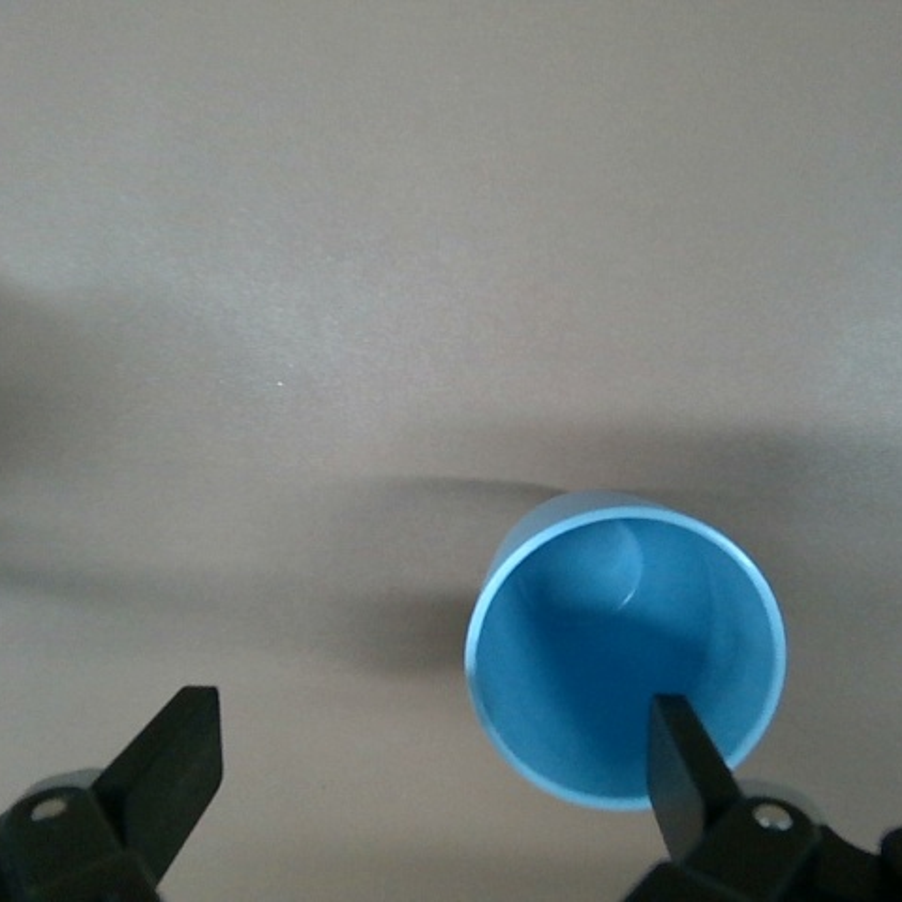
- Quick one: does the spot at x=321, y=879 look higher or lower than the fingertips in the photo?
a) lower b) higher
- a) lower
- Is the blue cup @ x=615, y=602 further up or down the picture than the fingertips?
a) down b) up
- b) up
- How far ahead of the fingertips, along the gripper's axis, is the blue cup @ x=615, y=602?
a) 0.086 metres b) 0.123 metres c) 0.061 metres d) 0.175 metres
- b) 0.123 metres
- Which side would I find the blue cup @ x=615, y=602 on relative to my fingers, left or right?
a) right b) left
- a) right
